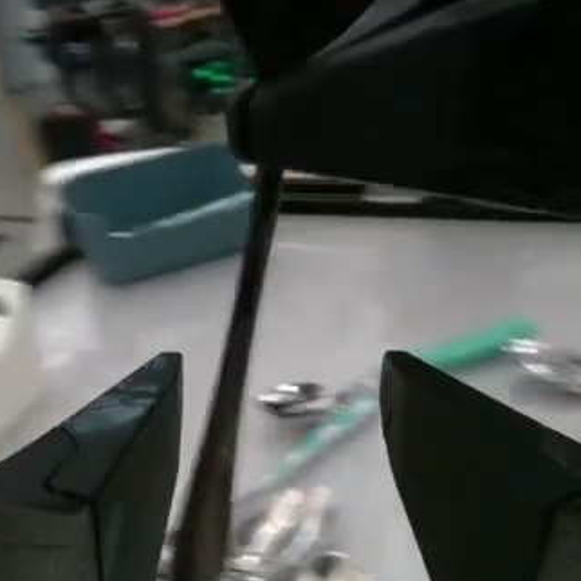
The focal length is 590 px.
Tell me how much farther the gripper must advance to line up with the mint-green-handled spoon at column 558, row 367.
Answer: 211 mm
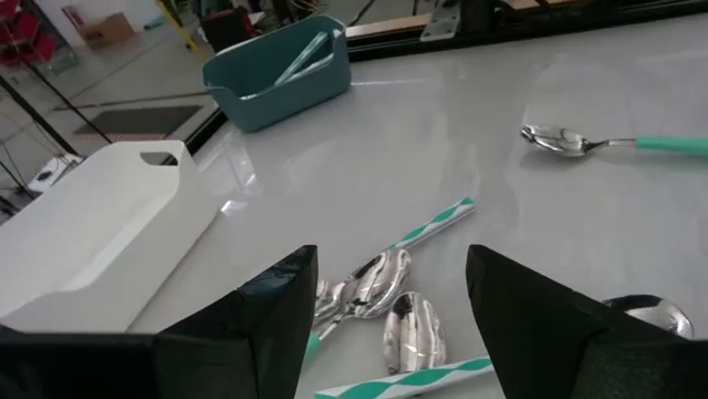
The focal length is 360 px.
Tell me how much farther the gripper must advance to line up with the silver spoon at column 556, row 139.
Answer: 205 mm
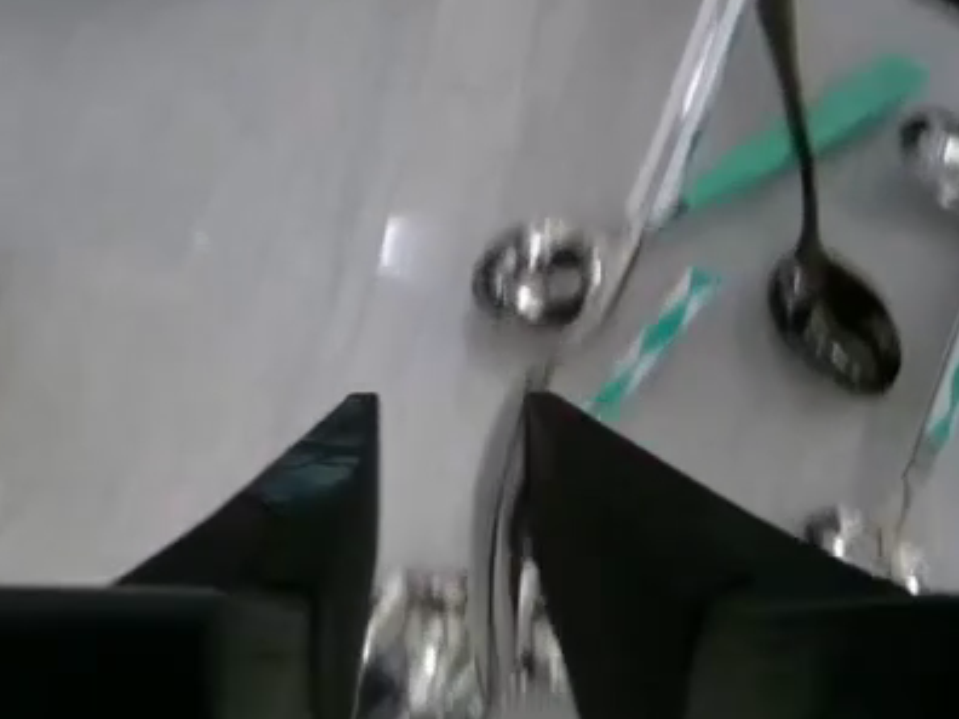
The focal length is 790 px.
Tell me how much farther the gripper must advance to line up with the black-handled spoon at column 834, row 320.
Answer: 122 mm
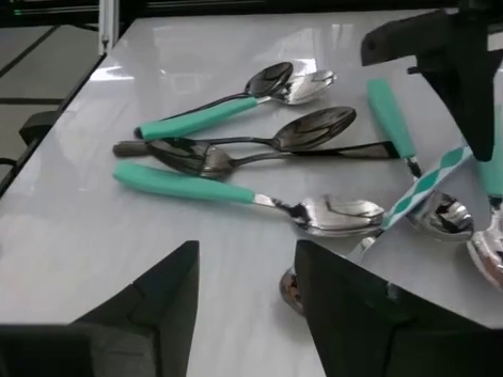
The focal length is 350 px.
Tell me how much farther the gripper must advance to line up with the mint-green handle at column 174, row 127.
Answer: 206 mm
